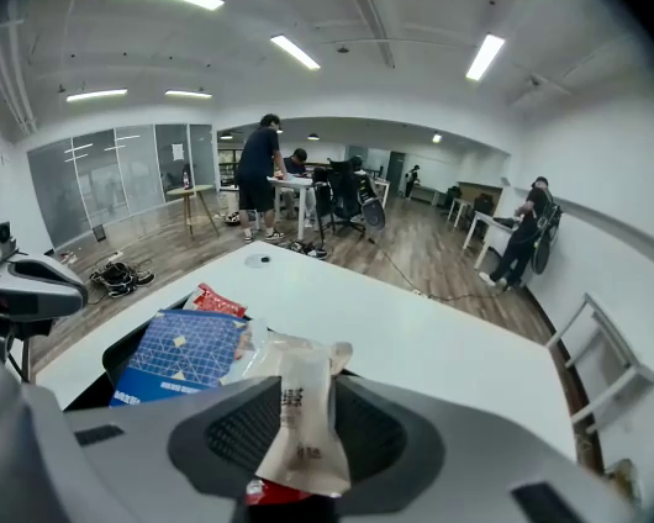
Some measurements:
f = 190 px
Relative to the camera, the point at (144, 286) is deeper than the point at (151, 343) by 1.19 m.
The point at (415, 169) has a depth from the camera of 4.70 m.
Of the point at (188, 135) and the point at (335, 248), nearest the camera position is the point at (335, 248).
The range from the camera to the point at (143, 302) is 0.25 m.
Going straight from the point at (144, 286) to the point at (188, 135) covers 4.91 m.
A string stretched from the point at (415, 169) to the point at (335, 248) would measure 4.00 m.
